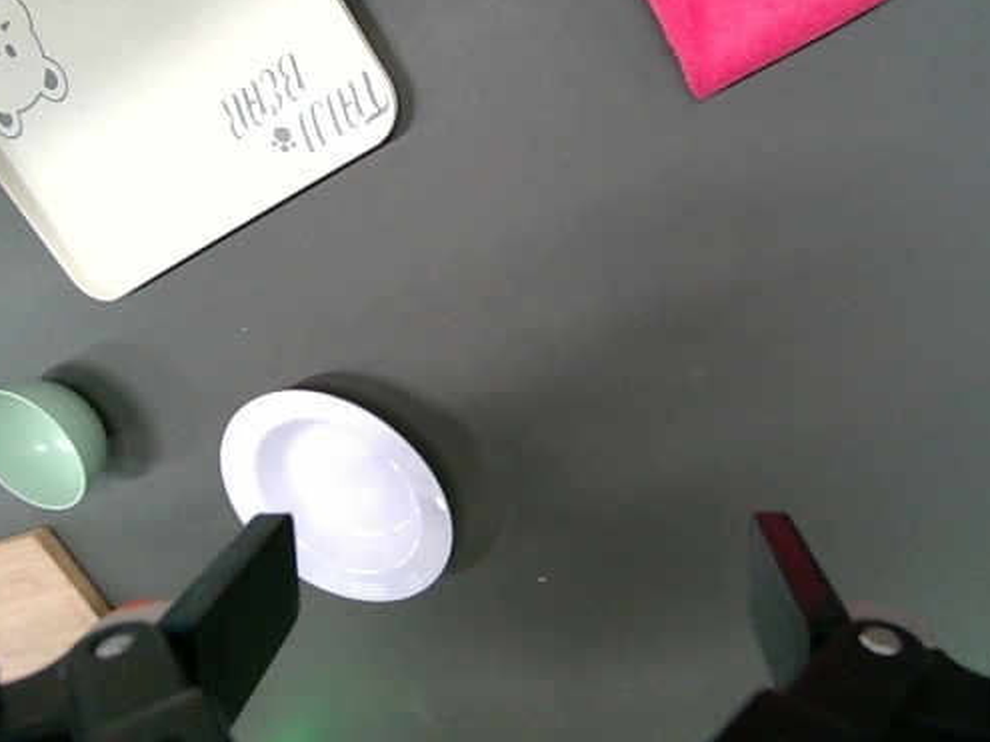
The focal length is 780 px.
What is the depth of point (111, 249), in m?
0.662
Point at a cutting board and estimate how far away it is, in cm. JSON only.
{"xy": [15, 599], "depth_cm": 93.9}
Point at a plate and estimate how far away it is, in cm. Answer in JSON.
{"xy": [307, 455], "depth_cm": 68.5}
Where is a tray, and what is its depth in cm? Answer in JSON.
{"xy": [147, 53], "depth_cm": 57.4}
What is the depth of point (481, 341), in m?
0.590
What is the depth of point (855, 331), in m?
0.498
